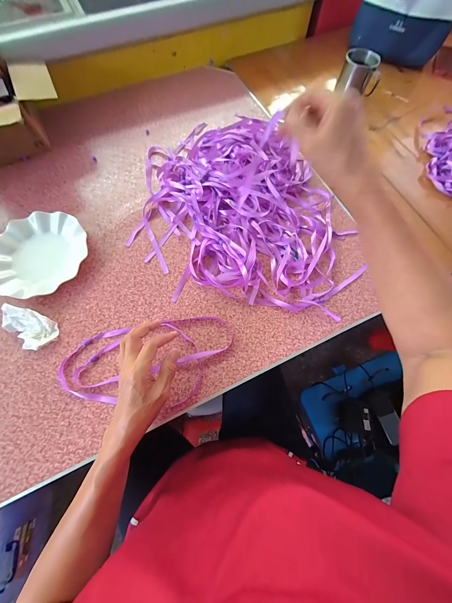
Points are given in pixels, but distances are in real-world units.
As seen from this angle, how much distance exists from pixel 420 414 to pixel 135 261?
1.590 feet

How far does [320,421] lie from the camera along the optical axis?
678 millimetres

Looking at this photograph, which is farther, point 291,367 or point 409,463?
point 291,367

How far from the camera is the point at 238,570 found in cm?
18.6

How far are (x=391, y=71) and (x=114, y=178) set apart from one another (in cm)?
88.3

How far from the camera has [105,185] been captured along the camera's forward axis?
53.6 cm

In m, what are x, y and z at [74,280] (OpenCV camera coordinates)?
(-0.291, -0.040, 0.453)

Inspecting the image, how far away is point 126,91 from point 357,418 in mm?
1092

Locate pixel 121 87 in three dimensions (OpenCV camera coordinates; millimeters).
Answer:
(-281, -572, 632)

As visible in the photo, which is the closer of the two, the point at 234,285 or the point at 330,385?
the point at 234,285

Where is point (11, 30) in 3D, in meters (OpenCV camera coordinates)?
(-0.459, -0.580, 0.505)

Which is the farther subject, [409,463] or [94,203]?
[94,203]

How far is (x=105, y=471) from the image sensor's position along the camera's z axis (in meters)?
0.292

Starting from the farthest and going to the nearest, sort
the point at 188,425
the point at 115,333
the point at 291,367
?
the point at 291,367 > the point at 188,425 > the point at 115,333

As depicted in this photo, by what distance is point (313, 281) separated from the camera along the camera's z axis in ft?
1.513

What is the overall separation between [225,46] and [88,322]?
0.840m

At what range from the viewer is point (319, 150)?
0.270 metres

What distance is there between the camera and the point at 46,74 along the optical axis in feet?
1.643

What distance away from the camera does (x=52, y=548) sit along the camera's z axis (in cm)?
28.5

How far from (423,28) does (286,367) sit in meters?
1.177

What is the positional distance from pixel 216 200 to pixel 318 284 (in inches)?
10.63

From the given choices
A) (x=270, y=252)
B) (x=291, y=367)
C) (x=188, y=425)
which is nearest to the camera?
(x=270, y=252)

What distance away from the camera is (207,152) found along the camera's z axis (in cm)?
55.0
